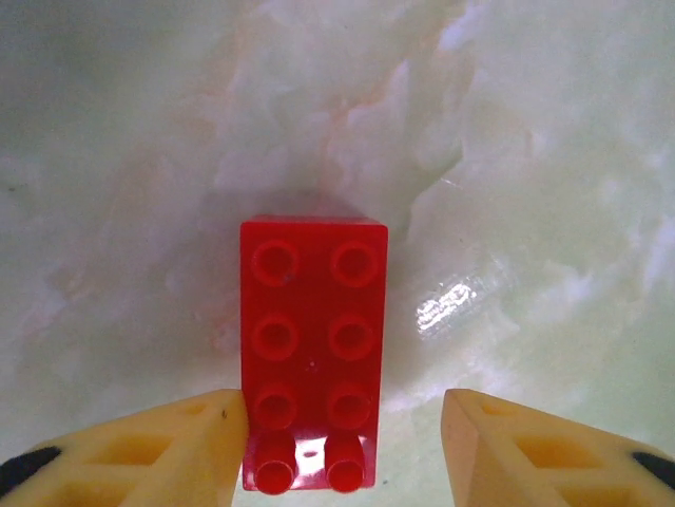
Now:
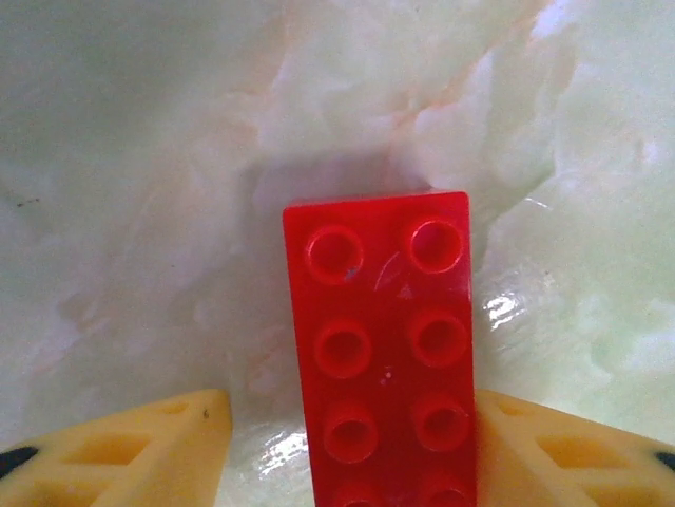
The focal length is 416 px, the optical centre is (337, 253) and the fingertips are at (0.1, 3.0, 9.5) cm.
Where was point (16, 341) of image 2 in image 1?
[9, 309]
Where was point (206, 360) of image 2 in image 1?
[177, 320]
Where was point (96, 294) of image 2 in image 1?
[79, 266]
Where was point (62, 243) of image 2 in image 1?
[48, 223]
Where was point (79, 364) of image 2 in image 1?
[67, 328]
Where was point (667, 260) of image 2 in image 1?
[555, 228]
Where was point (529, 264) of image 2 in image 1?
[444, 234]
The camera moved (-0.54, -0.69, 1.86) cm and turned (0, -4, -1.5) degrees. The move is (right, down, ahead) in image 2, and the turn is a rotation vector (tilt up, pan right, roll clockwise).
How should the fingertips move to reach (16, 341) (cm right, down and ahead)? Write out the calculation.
Same point in image 1: (9, 309)
Lens distortion: small
With the camera's turn undone = (9, 309) rotated by (0, 4, 1.5) degrees = (52, 298)
Disparity in y = 298 − 341 = -43 px
Pixels from centre = 298 − 253 = 45 px
Depth = (focal length × move down − pixels from centre × move ahead) / disparity = (416 × (-0.69) − 45 × 1.86) / (-43) = (-287.04 − 83.7) / (-43) = -370.74 / (-43) = 8.6 cm
Right of the camera ≈ -6.8 cm
Down from the camera ≈ 1.9 cm
From the fingertips = (right, down, depth) − fingertips = (-6.8, 1.9, 8.6) − (0.1, 3.0, 9.5) = (-6.9, -1.1, -0.9) cm
Between the fingers? no
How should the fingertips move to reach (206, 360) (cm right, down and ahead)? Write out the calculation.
Same point in image 1: (177, 320)
Lens distortion: small
With the camera's turn undone = (177, 320) rotated by (0, 4, 1.5) degrees = (208, 315)
Disparity in y = 315 − 360 = -45 px
Pixels from centre = 315 − 253 = 62 px
Depth = (focal length × move down − pixels from centre × move ahead) / disparity = (416 × (-0.69) − 62 × 1.86) / (-45) = (-287.04 − 115.32) / (-45) = -402.36 / (-45) = 8.9 cm
Right of the camera = (x − centre x) × depth / focal length = (206 − 337) × 8.9 / 416 = -2.8 cm
Down from the camera = (y − centre y) × depth / focal length = (360 − 253) × 8.9 / 416 = 2.3 cm
From the fingertips = (right, down, depth) − fingertips = (-2.8, 2.3, 8.9) − (0.1, 3.0, 9.5) = (-2.9, -0.7, -0.6) cm
Between the fingers? maybe
